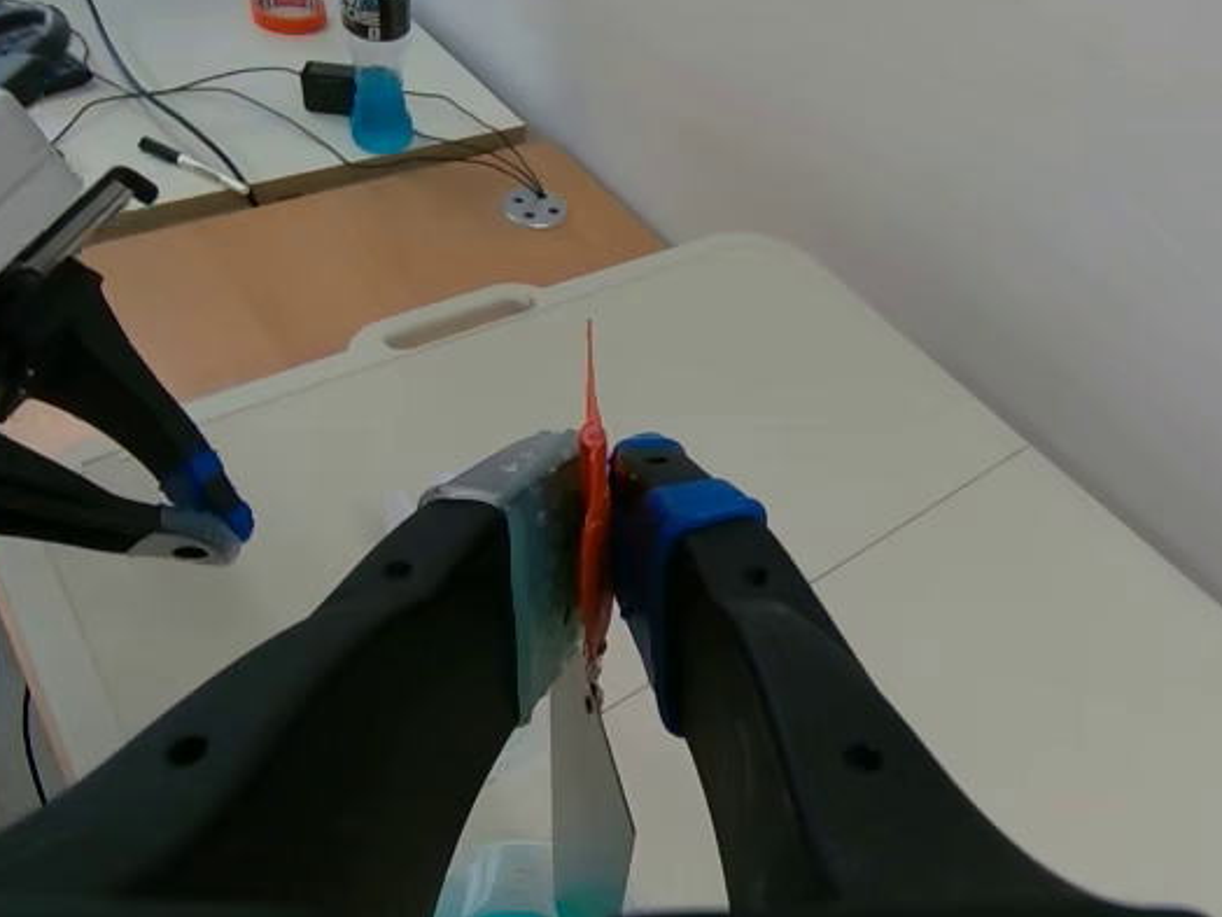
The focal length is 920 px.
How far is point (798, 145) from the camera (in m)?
0.856
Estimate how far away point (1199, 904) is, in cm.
42.1
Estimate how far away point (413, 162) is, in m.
1.089
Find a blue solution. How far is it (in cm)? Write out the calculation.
Location: (381, 115)
Endpoints: (381, 68), (381, 152)
Span in pixels = 152 - 68 = 84 px
True span ≈ 9.4 cm
Depth = focal length * true span / span in pixels = 920 * 9.4 / 84 = 103.0 cm
